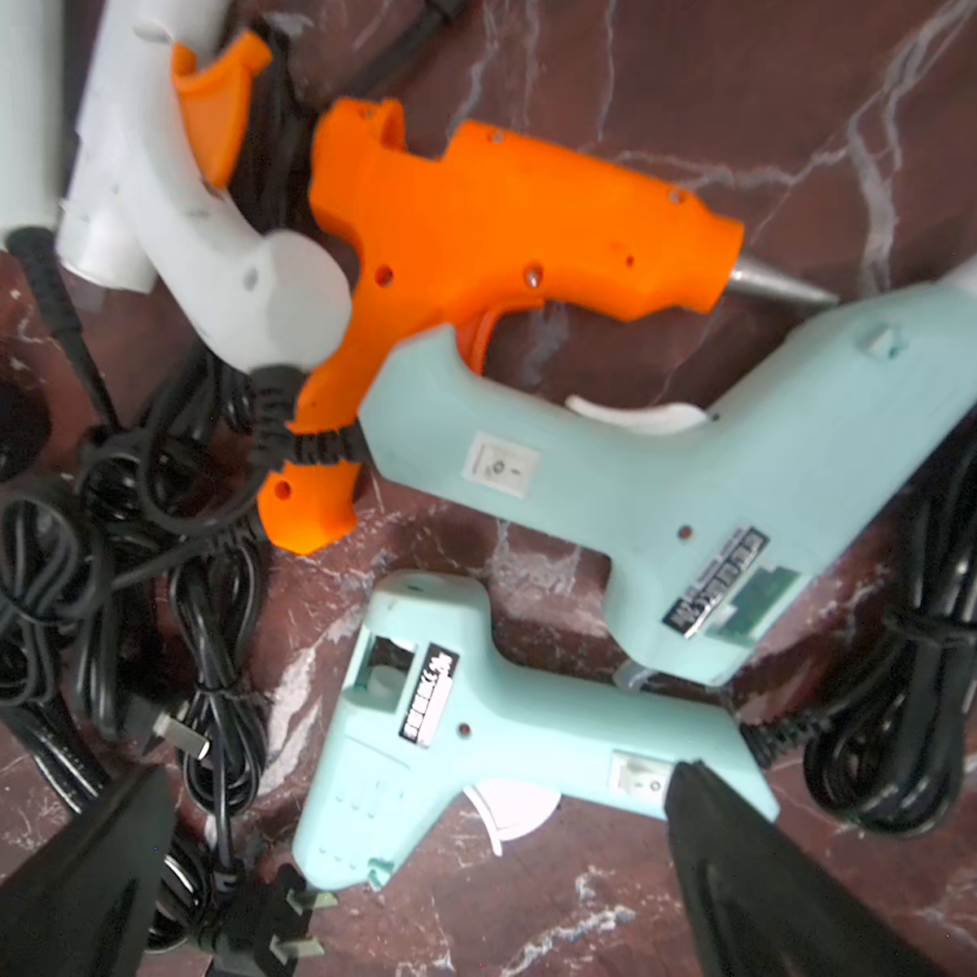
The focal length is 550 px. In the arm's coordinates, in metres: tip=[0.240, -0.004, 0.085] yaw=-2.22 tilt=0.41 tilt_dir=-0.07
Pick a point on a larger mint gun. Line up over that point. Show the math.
Larger mint gun: pixel (703, 473)
Where the gripper would land: (464, 654)
Offset right in the picture ≈ 0.055 m
Offset up in the picture ≈ 0.049 m
Picture right, in the arm's axes = (cos(yaw), sin(yaw)) = (cos(-2.22), sin(-2.22)) = (-0.605, -0.797)
Picture up, in the arm's axes = (-sin(yaw), cos(yaw)) = (0.797, -0.605)
Move = offset right × picture right + offset up × picture up = 0.055 × (-0.605, -0.797) + 0.049 × (0.797, -0.605) = (0.006, -0.073) m
Goal = tip + move = (0.240, -0.004) + (0.006, -0.073) = (0.246, -0.077) m
Length of the move = √(0.006² + (-0.073)²) = 0.073 m
Lined up before moving (within 0.02 m)? 0.073 ≥ 0.02, so no
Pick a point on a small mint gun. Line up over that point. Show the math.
Small mint gun: pixel (492, 743)
Where the gripper would land: (464, 654)
Offset right in the picture ≈ 0.008 m
Offset up in the picture ≈ -0.024 m
Picture right, in the arm's axes = (cos(yaw), sin(yaw)) = (cos(-2.22), sin(-2.22)) = (-0.605, -0.797)
Picture up, in the arm's axes = (-sin(yaw), cos(yaw)) = (0.797, -0.605)
Move = offset right × picture right + offset up × picture up = 0.008 × (-0.605, -0.797) + (-0.024) × (0.797, -0.605) = (-0.024, 0.008) m
Goal = tip + move = (0.240, -0.004) + (-0.024, 0.008) = (0.216, 0.004) m
Length of the move = √((-0.024)² + 0.008²) = 0.025 m
Lined up before moving (within 0.02 m)? 0.025 ≥ 0.02, so no
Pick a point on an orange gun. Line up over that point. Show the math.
Orange gun: pixel (492, 220)
Where the gripper would land: (464, 654)
Offset right in the picture ≈ 0.006 m
Offset up in the picture ≈ 0.103 m
Picture right, in the arm's axes = (cos(yaw), sin(yaw)) = (cos(-2.22), sin(-2.22)) = (-0.605, -0.797)
Picture up, in the arm's axes = (-sin(yaw), cos(yaw)) = (0.797, -0.605)
Move = offset right × picture right + offset up × picture up = 0.006 × (-0.605, -0.797) + 0.103 × (0.797, -0.605) = (0.078, -0.067) m
Goal = tip + move = (0.240, -0.004) + (0.078, -0.067) = (0.318, -0.071) m
Length of the move = √(0.078² + (-0.067)²) = 0.103 m
Lined up before moving (within 0.02 m)? 0.103 ≥ 0.02, so no
